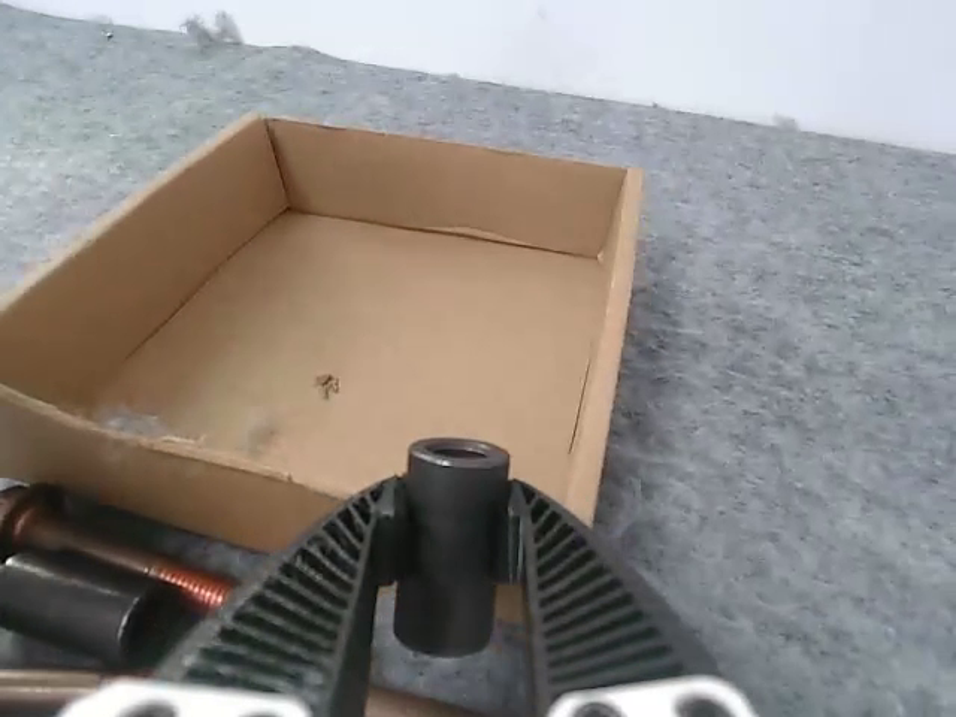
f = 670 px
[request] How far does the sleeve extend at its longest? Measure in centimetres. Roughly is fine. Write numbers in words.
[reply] four centimetres
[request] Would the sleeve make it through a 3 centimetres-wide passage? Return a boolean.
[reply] true
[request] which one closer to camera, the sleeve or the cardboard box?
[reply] the sleeve
